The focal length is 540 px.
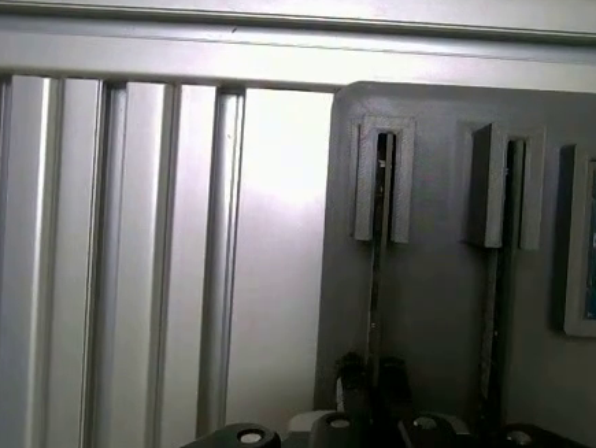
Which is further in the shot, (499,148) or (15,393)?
(15,393)

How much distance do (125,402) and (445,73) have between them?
15.4 centimetres

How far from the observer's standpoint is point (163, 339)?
0.18m

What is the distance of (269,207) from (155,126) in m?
0.05

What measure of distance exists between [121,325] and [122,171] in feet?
0.17

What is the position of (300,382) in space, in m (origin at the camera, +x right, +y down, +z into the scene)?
(0.001, 0.052, 0.179)

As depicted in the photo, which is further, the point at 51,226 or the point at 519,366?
the point at 51,226

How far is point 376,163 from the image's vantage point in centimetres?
14.8

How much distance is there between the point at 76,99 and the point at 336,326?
11.5 cm

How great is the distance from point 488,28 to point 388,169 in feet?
0.22

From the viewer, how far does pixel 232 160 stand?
0.18 m

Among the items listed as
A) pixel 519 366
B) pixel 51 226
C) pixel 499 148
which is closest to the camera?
pixel 499 148

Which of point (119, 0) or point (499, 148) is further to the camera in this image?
point (119, 0)

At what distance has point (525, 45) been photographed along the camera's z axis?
0.18m

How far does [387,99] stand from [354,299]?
0.210 feet

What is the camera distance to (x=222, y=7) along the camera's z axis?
0.584 ft

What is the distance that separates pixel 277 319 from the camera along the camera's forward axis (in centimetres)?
17.9

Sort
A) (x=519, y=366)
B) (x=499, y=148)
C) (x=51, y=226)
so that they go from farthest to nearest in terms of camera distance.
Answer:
(x=51, y=226) → (x=519, y=366) → (x=499, y=148)

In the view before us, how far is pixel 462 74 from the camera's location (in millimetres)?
174

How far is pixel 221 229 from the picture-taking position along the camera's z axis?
18.4cm

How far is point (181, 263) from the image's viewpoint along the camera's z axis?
0.602ft

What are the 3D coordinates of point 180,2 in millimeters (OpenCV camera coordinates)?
(-39, -74, 179)

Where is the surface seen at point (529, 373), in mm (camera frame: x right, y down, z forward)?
(73, 47, 167)
